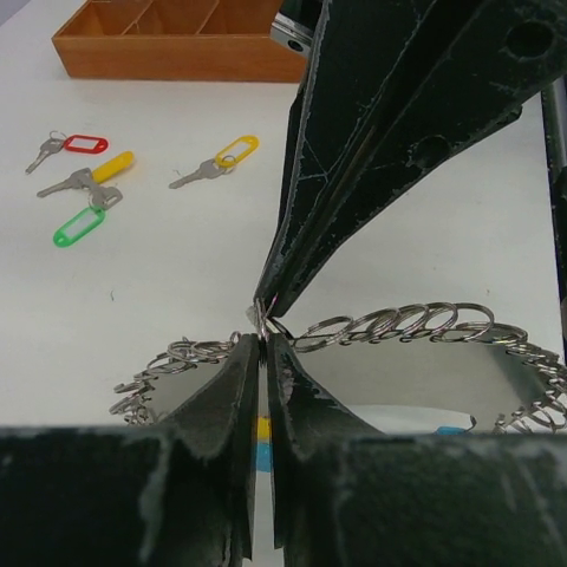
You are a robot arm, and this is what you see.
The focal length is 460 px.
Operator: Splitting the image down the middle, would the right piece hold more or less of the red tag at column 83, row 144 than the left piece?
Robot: less
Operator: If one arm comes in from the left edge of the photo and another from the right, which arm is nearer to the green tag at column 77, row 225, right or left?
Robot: left
